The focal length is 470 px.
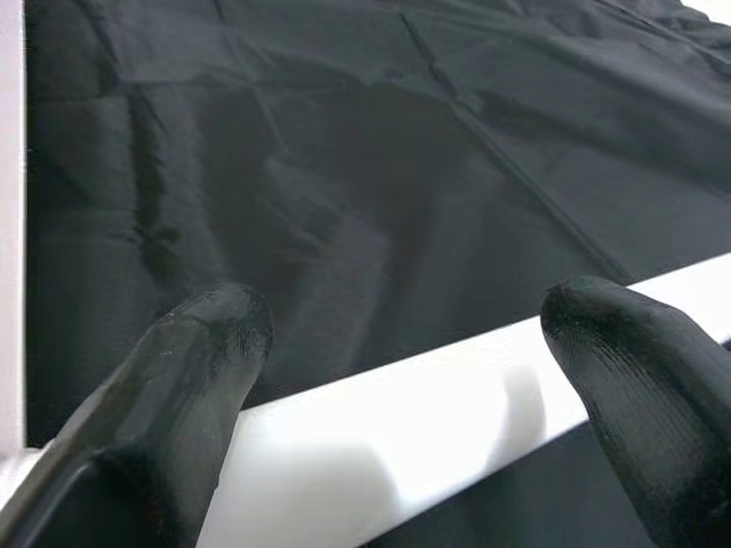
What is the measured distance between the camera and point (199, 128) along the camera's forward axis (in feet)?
0.805

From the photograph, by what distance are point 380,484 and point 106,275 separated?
0.136m

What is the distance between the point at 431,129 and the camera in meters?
0.283

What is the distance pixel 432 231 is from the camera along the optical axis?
219mm

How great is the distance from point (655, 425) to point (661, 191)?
0.845ft

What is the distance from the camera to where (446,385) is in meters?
0.116

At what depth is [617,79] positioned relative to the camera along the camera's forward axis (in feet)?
1.207

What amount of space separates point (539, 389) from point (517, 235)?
12.3cm

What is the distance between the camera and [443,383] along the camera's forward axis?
0.117 m

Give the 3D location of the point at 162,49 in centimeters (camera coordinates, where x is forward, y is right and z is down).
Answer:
(29.0, -12.9, -14.2)

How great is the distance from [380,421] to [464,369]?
0.091 feet

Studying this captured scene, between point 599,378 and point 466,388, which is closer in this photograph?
point 599,378

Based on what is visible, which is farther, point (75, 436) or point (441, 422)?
point (441, 422)

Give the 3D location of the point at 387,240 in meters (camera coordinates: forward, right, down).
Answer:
(0.211, 0.009, -0.016)

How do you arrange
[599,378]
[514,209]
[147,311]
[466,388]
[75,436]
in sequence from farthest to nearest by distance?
[514,209]
[147,311]
[466,388]
[599,378]
[75,436]

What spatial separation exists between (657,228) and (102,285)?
269 mm

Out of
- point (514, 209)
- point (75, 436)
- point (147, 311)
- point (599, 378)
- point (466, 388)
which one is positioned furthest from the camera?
point (514, 209)

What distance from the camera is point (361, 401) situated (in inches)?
4.34

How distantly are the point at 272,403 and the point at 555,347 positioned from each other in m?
0.065

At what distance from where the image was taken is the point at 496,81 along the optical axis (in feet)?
1.108

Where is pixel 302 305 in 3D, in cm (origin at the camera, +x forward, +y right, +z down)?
(18.3, -2.6, 1.2)

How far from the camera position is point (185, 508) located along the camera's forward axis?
65 mm

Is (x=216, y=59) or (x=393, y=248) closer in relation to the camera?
(x=393, y=248)
